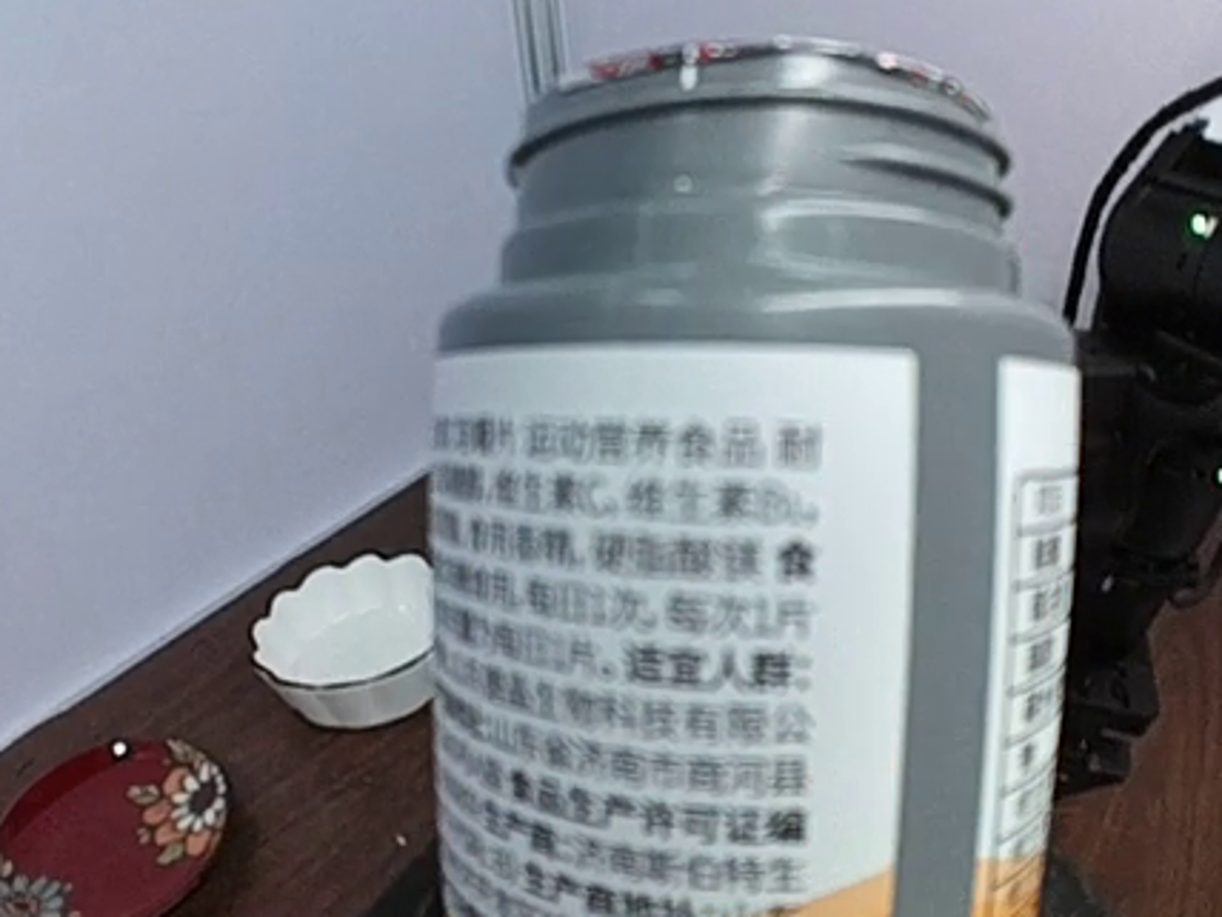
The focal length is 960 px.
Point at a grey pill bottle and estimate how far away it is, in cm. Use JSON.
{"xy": [758, 309], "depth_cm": 5.3}
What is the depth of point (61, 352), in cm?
54.6
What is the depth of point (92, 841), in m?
0.41
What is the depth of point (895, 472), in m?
0.05
